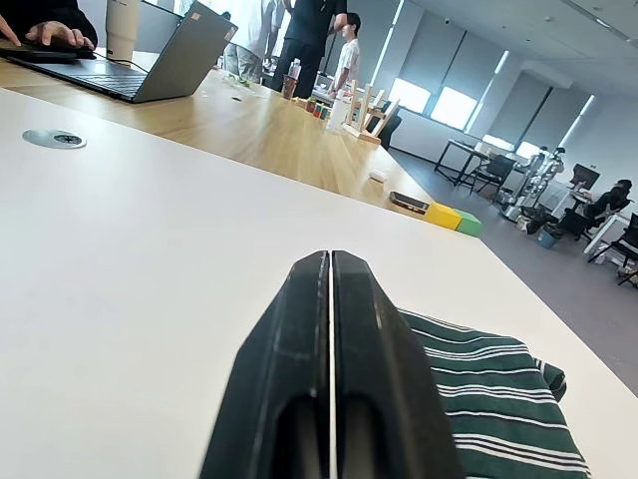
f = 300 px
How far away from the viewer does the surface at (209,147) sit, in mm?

558 millimeters

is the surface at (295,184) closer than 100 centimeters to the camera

yes

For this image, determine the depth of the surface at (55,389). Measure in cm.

15.7 centimeters

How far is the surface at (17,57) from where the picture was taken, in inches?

21.8 inches

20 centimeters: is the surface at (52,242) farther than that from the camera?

yes

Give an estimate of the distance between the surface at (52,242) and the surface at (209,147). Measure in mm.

369 millimeters

